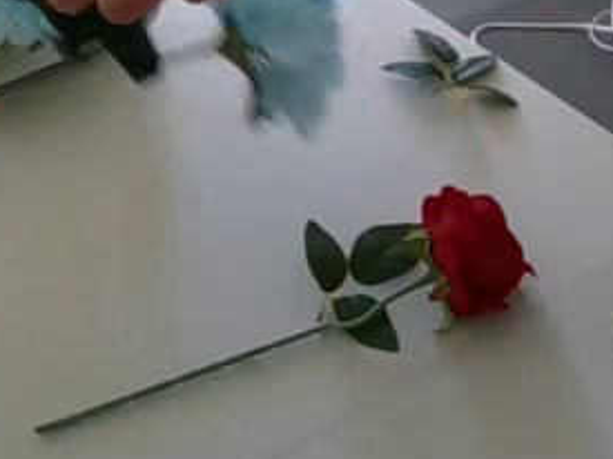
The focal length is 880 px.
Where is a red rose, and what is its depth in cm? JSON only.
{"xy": [480, 261], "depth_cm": 56.7}
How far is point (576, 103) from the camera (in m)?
1.97
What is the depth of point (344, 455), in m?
0.53
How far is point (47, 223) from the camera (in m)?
0.71
